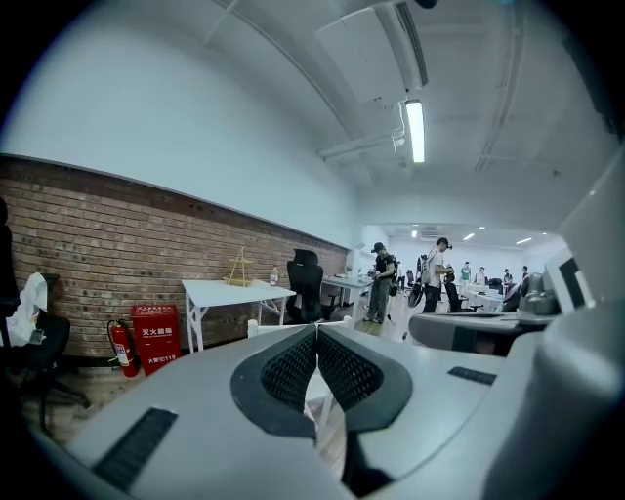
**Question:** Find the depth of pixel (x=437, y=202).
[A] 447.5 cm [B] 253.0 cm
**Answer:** B

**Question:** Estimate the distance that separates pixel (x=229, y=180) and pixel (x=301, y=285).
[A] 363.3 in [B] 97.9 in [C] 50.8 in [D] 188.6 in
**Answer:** C

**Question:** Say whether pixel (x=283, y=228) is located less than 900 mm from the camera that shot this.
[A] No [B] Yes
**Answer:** A

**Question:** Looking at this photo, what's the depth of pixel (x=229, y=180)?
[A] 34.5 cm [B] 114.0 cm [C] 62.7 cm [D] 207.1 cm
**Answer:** B

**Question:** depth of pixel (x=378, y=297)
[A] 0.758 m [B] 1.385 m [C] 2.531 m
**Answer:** C

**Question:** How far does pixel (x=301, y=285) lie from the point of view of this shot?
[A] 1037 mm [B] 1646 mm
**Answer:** B

